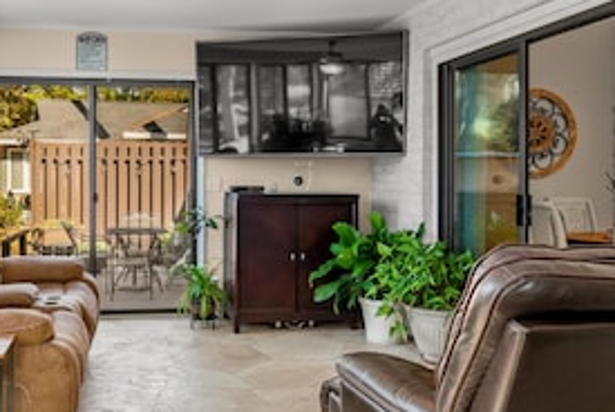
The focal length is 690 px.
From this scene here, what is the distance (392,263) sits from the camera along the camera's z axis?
479 centimetres

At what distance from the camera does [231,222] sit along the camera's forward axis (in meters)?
5.33

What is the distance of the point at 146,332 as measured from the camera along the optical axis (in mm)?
4988

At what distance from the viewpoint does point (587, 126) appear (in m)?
6.20

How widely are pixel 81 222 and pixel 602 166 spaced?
14.5 ft

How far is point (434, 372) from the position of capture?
2069mm

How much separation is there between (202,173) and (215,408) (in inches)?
104

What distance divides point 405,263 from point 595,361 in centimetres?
311

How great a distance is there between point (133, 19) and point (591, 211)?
4.11 m

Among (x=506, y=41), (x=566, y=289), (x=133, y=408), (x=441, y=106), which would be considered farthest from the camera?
(x=441, y=106)

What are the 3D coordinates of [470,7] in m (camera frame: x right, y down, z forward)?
(0.99, -1.25, 4.52)

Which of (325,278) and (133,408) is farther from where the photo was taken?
(325,278)

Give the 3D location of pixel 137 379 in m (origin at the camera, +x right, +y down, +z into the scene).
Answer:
(-0.98, 0.98, 3.84)

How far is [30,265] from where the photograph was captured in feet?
14.0

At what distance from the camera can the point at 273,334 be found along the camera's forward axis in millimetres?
5090

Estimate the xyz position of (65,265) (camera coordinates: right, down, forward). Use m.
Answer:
(-1.59, 0.39, 4.34)

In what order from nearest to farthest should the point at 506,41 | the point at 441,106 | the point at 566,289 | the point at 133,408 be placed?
1. the point at 566,289
2. the point at 133,408
3. the point at 506,41
4. the point at 441,106

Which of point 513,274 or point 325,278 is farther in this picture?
point 325,278

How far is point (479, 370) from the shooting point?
1649 mm

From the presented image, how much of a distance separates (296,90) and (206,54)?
0.76 metres

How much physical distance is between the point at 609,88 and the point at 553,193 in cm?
99

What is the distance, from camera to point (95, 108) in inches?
220

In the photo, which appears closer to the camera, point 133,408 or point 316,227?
point 133,408
